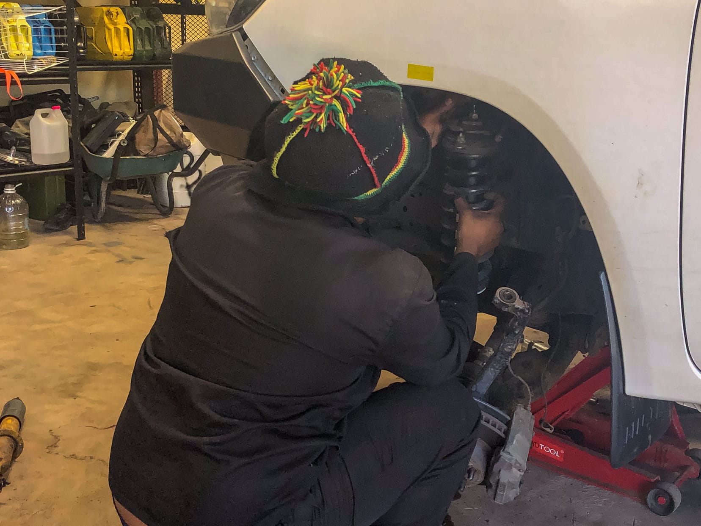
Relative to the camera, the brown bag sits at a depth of 4.6 metres.
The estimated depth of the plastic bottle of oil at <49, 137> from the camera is 4.3 metres.
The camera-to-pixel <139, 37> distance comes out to 4.7 metres.
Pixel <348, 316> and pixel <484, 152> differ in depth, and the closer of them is pixel <348, 316>.
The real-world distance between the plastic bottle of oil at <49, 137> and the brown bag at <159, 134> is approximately 0.5 metres.
